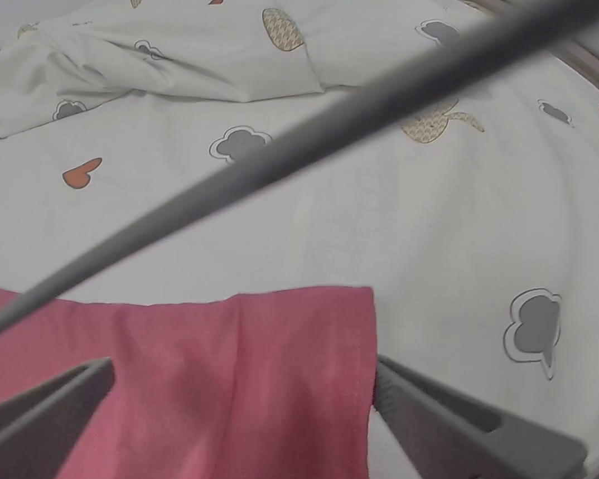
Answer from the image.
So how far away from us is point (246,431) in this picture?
roughly 9.4 cm
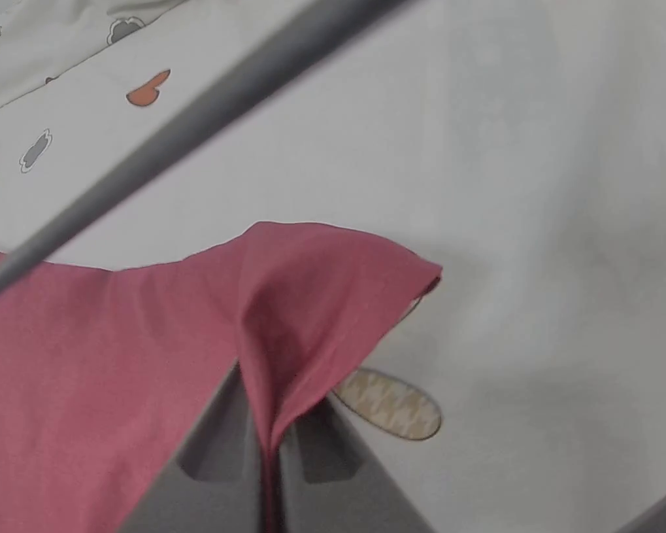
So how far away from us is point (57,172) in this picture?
roughly 19.2 cm
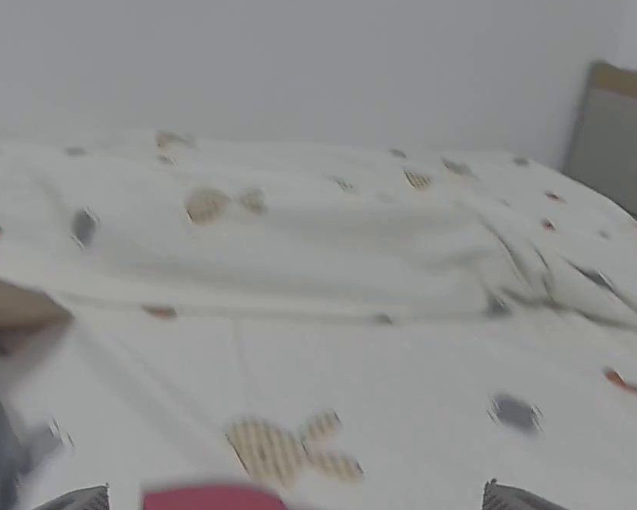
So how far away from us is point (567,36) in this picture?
roughly 96.3 cm
